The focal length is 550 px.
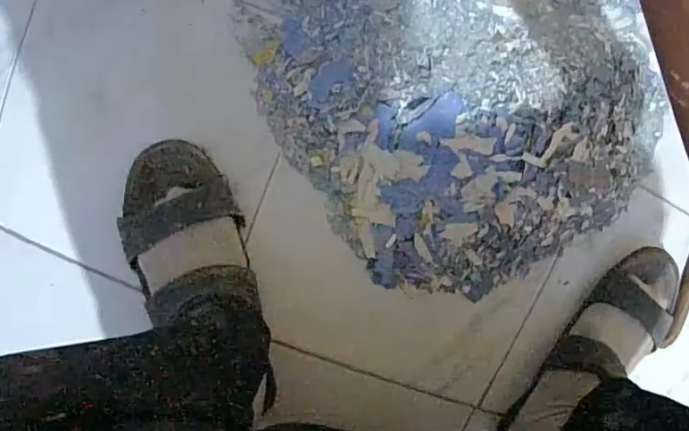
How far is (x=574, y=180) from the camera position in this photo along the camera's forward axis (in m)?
0.492

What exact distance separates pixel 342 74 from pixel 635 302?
378mm

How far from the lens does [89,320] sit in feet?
1.709

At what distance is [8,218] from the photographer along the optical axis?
0.499 meters

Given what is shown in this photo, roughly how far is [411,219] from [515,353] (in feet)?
0.630

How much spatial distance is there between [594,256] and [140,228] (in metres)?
0.449

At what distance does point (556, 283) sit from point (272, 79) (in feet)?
1.138

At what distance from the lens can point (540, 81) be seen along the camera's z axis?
1.511 ft

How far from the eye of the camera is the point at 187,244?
48.2cm

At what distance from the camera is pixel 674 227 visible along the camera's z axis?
530mm

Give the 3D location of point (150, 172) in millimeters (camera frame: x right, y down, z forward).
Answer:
(-176, -40, 479)

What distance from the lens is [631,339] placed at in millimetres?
517

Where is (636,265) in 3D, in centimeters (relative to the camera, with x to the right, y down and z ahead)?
(30.9, 5.0, 52.4)

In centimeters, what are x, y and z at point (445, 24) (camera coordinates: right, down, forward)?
(8.8, -17.2, 46.8)

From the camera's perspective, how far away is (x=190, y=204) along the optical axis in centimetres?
48.1

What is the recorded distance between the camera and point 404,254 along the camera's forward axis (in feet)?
1.696
